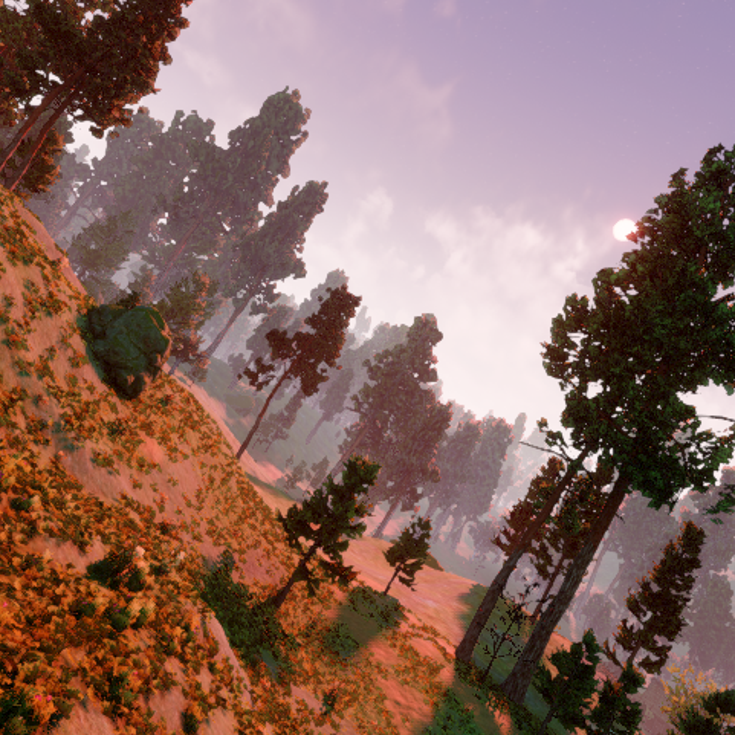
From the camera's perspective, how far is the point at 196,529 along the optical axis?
23.0 meters

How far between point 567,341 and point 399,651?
21.4 metres

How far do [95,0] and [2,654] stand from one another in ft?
216

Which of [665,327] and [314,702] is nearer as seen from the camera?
[314,702]

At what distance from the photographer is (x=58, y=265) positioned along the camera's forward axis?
2103 centimetres

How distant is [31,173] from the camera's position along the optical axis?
43.6 meters

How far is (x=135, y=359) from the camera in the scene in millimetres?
22821

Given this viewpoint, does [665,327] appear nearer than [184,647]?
No

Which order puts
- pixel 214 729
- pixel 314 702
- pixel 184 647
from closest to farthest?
pixel 214 729
pixel 184 647
pixel 314 702

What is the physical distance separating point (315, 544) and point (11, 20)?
58.1 meters

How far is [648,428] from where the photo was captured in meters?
29.6

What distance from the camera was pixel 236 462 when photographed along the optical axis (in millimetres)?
31593

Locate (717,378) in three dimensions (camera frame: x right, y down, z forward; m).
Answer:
(21.29, 0.63, 28.35)

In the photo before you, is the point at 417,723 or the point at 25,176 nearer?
the point at 417,723

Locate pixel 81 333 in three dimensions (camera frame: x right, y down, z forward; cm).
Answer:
(-1138, -139, 2040)

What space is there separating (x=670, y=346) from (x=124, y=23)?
50.1 m

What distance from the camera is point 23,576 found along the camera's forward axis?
798 cm

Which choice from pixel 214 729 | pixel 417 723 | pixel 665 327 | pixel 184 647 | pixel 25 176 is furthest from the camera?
pixel 25 176

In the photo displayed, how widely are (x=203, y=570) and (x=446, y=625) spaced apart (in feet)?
76.9

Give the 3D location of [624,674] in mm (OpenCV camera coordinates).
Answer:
(14319, 16966, 26893)

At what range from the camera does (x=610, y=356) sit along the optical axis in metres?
31.0

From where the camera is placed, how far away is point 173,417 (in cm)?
2601

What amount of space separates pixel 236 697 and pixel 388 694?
14.9 meters
